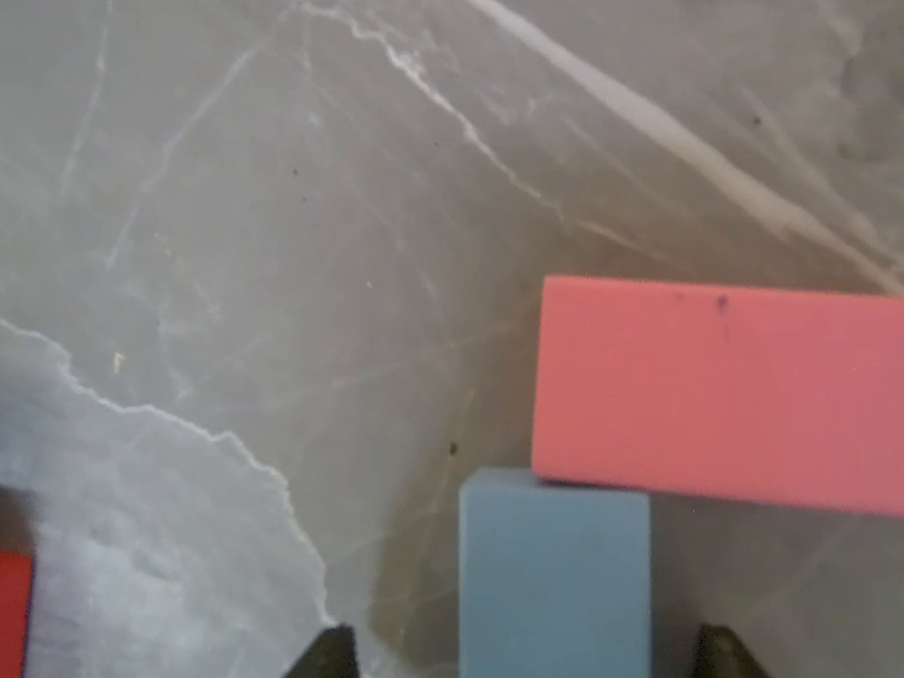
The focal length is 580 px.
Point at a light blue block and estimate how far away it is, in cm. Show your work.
Location: (556, 547)
Opposite edges: (460, 655), (650, 655)
Size in the image = 650 - 460 = 190 px
Real size ~ 2.9 cm
Depth = focal length * real size / size in the image = 580 * 2.9 / 190 = 8.9 cm
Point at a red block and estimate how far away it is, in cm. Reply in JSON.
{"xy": [704, 389], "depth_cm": 8.5}
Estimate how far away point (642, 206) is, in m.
0.101
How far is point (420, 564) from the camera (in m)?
0.105
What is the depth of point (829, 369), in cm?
8.2
